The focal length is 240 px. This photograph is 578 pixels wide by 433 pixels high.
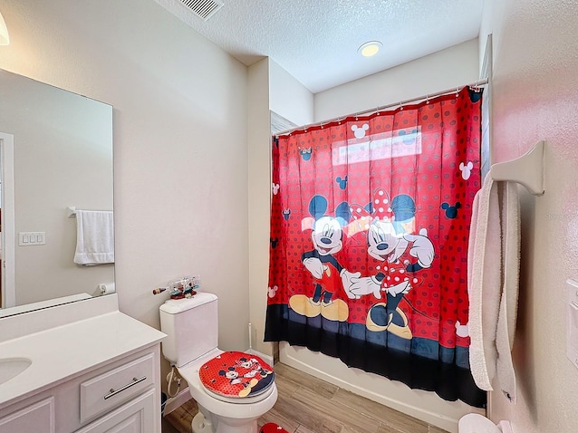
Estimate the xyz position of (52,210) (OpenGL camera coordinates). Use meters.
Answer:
(-1.19, 0.03, -1.20)

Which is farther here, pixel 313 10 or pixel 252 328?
pixel 252 328

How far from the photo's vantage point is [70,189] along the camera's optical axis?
1259 mm

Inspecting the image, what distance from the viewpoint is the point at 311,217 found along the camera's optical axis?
1.95 m

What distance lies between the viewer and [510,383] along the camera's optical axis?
0.65 metres

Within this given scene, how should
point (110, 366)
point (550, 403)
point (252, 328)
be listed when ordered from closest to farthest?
point (550, 403) < point (110, 366) < point (252, 328)

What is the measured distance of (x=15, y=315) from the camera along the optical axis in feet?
3.59

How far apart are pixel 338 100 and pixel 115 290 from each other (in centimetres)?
257

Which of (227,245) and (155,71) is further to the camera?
(227,245)

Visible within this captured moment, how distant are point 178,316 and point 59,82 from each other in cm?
142

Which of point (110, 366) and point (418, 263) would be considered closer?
point (110, 366)

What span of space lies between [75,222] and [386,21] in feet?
7.77

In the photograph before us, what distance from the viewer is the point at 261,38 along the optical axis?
74.8 inches

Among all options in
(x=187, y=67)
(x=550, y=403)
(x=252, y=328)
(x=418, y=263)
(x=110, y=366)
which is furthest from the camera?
(x=252, y=328)

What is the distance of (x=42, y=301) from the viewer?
1.17 metres

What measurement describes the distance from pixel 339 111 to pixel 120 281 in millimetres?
2441

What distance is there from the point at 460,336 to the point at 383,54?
2.20 m

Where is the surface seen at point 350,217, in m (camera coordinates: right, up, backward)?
(0.45, -0.01, -1.77)

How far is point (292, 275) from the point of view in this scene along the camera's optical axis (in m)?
2.04

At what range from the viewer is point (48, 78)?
47.1 inches

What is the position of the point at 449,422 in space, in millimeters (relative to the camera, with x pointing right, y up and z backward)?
(995, -1275, -1480)

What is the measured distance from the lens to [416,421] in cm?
156

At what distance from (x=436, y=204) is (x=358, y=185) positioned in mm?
501
